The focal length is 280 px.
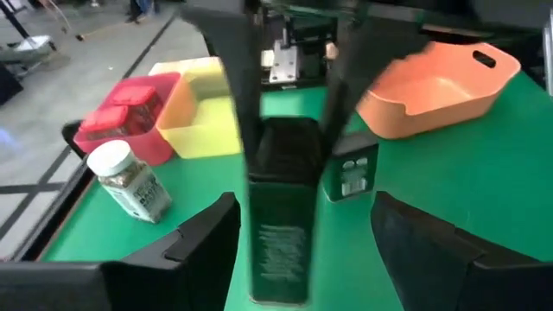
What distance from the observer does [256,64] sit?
0.397ft

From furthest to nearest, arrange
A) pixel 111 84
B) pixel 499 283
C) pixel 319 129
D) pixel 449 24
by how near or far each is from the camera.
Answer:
pixel 111 84 > pixel 319 129 > pixel 449 24 > pixel 499 283

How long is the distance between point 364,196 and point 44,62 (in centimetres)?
412.7

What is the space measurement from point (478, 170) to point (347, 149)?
18.9cm

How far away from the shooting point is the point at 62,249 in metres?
0.358

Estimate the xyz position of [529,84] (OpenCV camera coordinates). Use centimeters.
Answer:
(41.2, -12.2, 45.6)

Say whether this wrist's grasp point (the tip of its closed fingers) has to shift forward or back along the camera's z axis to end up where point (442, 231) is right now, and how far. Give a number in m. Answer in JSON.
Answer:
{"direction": "back", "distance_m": 0.038}

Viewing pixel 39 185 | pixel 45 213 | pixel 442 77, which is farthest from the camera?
pixel 39 185

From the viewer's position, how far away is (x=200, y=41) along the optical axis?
9.816 ft

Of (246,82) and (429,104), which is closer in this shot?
(246,82)

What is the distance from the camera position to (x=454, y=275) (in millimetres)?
62

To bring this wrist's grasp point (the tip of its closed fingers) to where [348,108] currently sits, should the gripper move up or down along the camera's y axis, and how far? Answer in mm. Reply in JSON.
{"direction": "up", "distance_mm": 42}

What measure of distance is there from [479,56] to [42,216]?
0.690 metres

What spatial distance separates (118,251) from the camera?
1.126 ft

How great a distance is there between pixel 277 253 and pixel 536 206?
1.093 ft

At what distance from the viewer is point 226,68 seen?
12.3cm

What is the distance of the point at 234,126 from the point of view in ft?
1.299

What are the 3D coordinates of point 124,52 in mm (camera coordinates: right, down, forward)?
(-1709, -1174, 3073)

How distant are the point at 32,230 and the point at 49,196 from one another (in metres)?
1.639

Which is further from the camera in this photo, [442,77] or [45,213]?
[442,77]

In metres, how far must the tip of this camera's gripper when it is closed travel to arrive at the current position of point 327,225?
0.232

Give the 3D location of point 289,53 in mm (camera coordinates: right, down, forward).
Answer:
(23, -228, 607)

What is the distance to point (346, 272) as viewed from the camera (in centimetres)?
28.7

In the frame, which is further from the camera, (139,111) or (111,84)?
(111,84)

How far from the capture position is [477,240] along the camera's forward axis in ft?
0.220

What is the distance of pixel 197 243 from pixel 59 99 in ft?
10.427

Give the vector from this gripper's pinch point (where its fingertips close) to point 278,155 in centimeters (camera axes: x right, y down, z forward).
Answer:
(-1.0, -2.0, 1.4)
